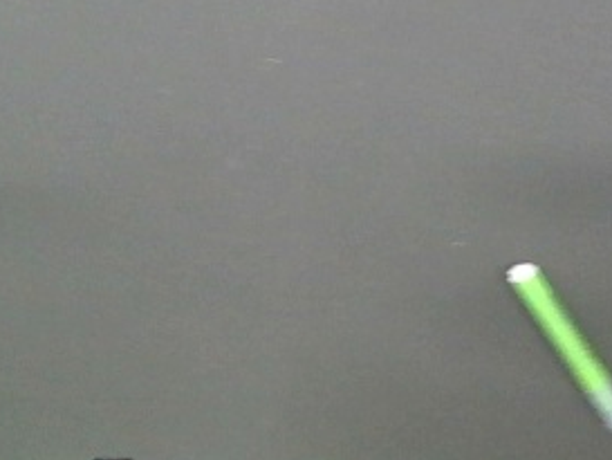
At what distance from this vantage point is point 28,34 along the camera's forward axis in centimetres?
55.2

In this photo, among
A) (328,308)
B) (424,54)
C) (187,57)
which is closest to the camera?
(424,54)

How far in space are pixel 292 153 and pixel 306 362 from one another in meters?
0.14

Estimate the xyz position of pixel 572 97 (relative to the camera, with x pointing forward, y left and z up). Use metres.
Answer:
(0.493, -0.157, 0.078)

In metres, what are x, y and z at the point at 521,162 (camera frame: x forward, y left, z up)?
(0.514, -0.130, 0.041)

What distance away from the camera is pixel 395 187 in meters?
0.54

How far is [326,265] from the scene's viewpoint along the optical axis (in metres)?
0.57

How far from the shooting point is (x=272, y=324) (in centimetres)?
59.0

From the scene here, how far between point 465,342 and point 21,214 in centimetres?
30.0

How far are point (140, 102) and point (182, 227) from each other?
84mm

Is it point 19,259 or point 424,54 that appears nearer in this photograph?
point 424,54

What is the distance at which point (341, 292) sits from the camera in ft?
1.87

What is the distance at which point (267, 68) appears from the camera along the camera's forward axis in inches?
20.74

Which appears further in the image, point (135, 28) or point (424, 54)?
point (135, 28)

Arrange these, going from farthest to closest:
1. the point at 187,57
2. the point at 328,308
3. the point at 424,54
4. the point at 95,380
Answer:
the point at 95,380, the point at 328,308, the point at 187,57, the point at 424,54

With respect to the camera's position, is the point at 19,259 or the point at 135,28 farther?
the point at 19,259

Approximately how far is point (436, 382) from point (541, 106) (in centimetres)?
19.9

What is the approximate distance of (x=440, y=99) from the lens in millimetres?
511

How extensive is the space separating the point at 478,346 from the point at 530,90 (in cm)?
17.3

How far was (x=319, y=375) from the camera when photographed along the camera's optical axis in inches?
23.49

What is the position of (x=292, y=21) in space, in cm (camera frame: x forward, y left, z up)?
(51.3, 0.7, 12.3)

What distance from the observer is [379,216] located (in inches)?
21.50

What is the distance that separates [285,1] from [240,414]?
0.932 ft
